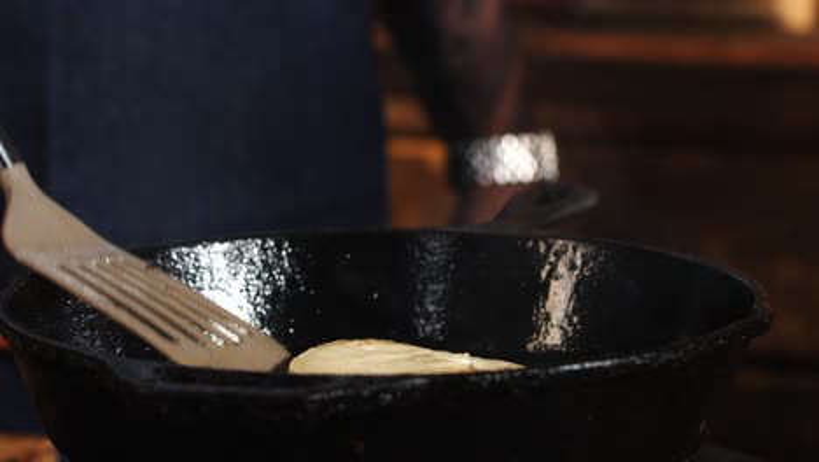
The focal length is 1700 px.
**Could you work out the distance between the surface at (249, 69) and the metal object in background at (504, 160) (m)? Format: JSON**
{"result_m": 0.217}

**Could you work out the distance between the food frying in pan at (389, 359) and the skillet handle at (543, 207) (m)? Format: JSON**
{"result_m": 0.151}

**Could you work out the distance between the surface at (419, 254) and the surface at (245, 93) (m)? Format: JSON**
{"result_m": 0.426}

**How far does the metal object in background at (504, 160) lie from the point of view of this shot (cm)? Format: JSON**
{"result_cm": 127.1}

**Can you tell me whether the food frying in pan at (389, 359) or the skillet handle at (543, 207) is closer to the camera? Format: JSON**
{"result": "food frying in pan"}

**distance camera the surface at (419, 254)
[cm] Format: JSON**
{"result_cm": 76.5}

